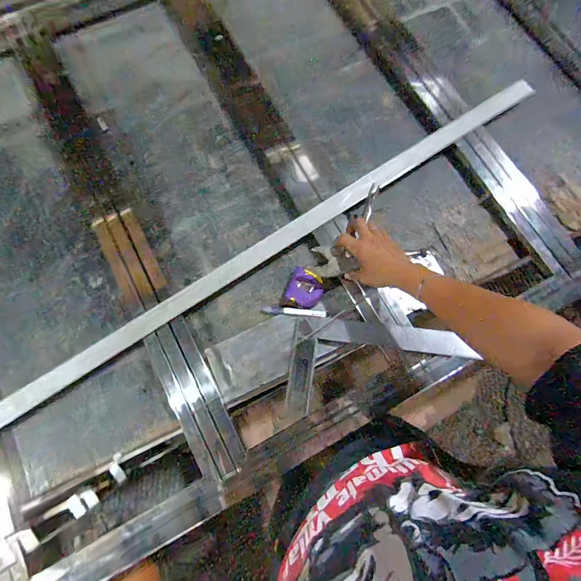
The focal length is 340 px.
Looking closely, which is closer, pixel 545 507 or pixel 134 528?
pixel 545 507

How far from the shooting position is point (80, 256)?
72.2 centimetres

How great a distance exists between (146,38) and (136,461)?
0.977 m

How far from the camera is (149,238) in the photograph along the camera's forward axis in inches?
28.21

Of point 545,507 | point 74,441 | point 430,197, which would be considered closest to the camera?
point 545,507

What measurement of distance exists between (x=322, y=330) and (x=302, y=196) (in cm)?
28.8

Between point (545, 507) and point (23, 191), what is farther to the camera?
point (23, 191)

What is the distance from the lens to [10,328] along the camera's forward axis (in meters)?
0.696

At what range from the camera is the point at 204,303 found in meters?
0.688

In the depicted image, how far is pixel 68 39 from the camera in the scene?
834 mm

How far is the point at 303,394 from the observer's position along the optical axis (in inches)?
24.86

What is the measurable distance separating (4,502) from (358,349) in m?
0.680

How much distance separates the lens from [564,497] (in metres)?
0.229

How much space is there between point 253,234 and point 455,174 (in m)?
0.474

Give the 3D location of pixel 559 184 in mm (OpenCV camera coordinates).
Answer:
(609, -238, 731)

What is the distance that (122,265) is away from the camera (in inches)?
27.51

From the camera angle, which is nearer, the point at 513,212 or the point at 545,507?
the point at 545,507

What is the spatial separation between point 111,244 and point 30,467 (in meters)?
0.433

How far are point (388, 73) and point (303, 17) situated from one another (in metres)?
0.281

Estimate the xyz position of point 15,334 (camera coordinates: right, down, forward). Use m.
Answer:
(-0.542, 0.088, 0.692)

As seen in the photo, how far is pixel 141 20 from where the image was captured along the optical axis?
88.8 centimetres

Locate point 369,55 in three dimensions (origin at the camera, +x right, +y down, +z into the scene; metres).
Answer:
(0.195, -0.577, 0.813)

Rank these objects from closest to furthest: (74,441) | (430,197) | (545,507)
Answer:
(545,507) → (74,441) → (430,197)
